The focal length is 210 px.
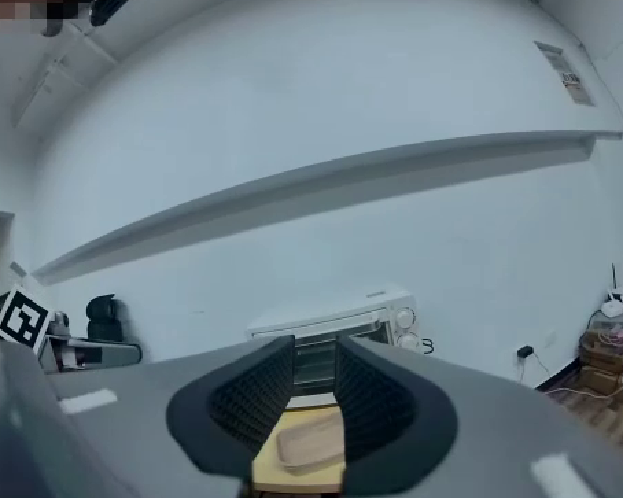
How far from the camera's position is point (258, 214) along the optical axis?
3.298 ft

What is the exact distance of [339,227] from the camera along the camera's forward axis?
95.3 cm

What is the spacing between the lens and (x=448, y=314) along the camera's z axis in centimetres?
87.8

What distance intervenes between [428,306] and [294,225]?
2.476 feet

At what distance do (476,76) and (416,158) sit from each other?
543 mm

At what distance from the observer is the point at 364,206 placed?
0.94m

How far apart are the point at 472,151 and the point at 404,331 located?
1020 millimetres

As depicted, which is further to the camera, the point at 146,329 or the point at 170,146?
the point at 146,329

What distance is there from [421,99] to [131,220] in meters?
1.54

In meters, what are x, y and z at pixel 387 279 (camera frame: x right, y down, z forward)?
(0.351, 0.142, 0.918)

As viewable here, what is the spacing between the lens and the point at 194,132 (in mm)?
829

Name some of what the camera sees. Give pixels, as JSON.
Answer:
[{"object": "tray", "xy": [309, 443]}]

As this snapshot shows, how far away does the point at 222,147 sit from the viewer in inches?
32.35

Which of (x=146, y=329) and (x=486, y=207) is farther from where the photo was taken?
(x=146, y=329)

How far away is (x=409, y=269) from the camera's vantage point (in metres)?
0.91

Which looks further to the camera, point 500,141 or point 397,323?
point 500,141

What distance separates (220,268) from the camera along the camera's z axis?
1.03 metres

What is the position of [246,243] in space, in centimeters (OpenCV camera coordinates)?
(-32.5, -2.6, 101.1)
